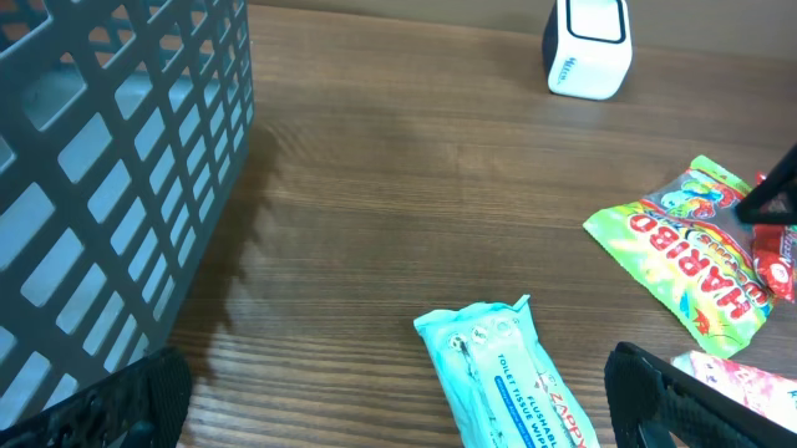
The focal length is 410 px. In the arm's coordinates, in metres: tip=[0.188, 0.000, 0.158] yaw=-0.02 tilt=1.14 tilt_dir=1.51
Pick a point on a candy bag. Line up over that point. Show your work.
Candy bag: pixel (674, 235)
Spot straight below the gripper: below the image
Gap right in the image ≈ 0.249 m
Gap up in the image ≈ 0.176 m
Image right, in the arm's axes = (cos(yaw), sin(yaw)) = (cos(-0.02), sin(-0.02)) = (1.000, -0.020)
Image up, in the arm's axes = (-sin(yaw), cos(yaw)) = (0.020, 1.000)
Move = gap right × image right + gap up × image up = 0.249 × (1.000, -0.020) + 0.176 × (0.020, 1.000) = (0.253, 0.171) m
New position = tip + move = (0.188, 0.000) + (0.253, 0.171) = (0.441, 0.171) m
Distance to move = √(0.253² + 0.171²) = 0.305 m
Lined up already (within 0.02 m)? 0.305 ≥ 0.02, so no
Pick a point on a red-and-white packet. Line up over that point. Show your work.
Red-and-white packet: pixel (773, 263)
Spot straight below the gripper: below the image
Gap right in the image ≈ 0.314 m
Gap up in the image ≈ 0.146 m
Image right, in the arm's axes = (cos(yaw), sin(yaw)) = (cos(-0.02), sin(-0.02)) = (1.000, -0.020)
Image up, in the arm's axes = (-sin(yaw), cos(yaw)) = (0.020, 1.000)
Move = gap right × image right + gap up × image up = 0.314 × (1.000, -0.020) + 0.146 × (0.020, 1.000) = (0.317, 0.140) m
New position = tip + move = (0.188, 0.000) + (0.317, 0.140) = (0.505, 0.140) m
Distance to move = √(0.317² + 0.140²) = 0.347 m
Lined up already (within 0.02 m)? 0.347 ≥ 0.02, so no
